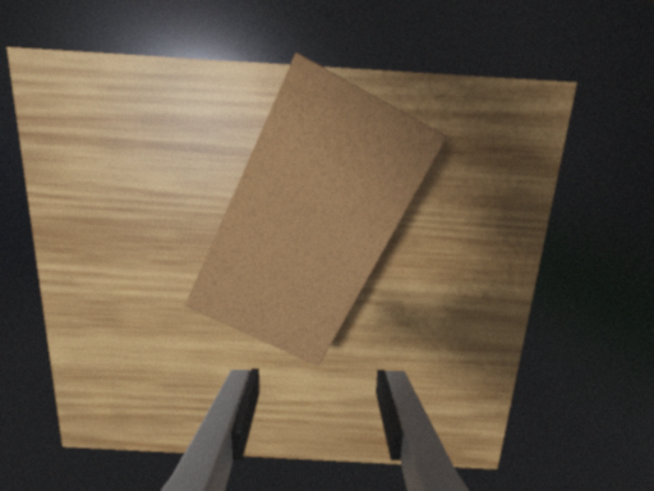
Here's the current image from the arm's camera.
alignment move for the box at <312, 211>? (Unit: cm) Positive means right and down.
Answer:
[-0.4, -3.1]
Need to know: does aligning with pixel <24, 23> require a leftward move of the jaws?
Answer:
yes
Nearer to the end effector: pixel <334, 299> or pixel <369, 350>?
Answer:
pixel <334, 299>
